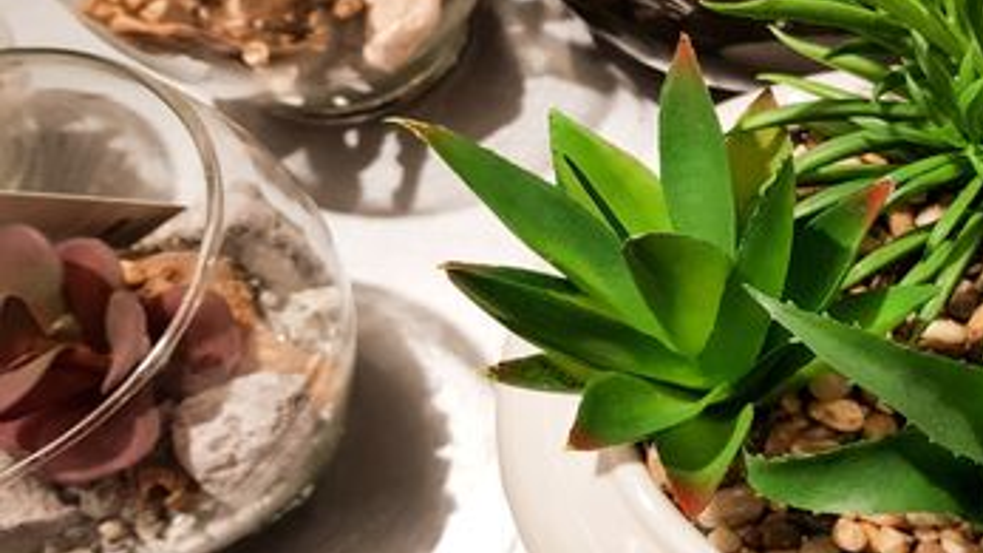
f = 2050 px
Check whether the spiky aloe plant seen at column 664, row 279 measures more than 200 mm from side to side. No.
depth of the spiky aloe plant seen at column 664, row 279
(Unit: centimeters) 55.9 cm.
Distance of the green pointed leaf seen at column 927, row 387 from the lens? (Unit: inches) 20.7 in.
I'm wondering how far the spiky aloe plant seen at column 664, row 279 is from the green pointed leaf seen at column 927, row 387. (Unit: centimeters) 8.2 cm.
